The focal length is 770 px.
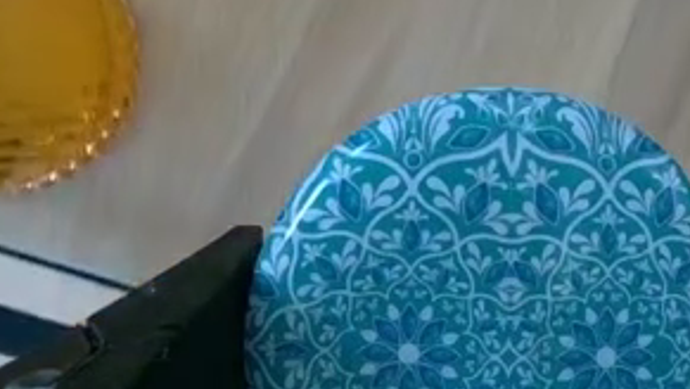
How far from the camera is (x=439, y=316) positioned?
0.087 metres

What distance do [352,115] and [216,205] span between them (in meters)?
0.040

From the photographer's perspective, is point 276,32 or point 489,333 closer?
point 489,333

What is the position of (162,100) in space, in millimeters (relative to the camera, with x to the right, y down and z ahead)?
(-42, -22, 183)

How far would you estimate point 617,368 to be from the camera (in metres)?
0.086

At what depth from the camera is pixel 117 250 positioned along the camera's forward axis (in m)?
0.197

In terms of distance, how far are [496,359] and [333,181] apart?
27 millimetres

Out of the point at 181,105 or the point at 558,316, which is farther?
the point at 181,105

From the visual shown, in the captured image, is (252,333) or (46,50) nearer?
(252,333)

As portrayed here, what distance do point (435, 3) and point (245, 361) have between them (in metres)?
0.100

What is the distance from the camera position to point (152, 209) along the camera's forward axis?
7.57 inches

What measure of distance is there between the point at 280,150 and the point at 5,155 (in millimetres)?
58

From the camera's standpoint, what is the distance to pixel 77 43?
0.550ft

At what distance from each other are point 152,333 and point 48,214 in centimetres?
12.9

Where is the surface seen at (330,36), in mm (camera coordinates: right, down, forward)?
(-3, -36, 174)

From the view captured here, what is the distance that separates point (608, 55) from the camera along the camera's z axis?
168 mm

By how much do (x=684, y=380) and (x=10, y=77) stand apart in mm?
134

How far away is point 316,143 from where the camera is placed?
18.4 cm

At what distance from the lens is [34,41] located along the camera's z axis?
6.34 inches

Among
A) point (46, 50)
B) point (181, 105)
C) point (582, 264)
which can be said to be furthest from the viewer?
point (181, 105)

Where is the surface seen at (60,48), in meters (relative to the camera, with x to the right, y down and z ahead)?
(-0.059, -0.031, 0.165)

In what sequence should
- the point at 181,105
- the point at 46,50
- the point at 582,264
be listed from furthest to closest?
1. the point at 181,105
2. the point at 46,50
3. the point at 582,264

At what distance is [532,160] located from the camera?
8.6 centimetres
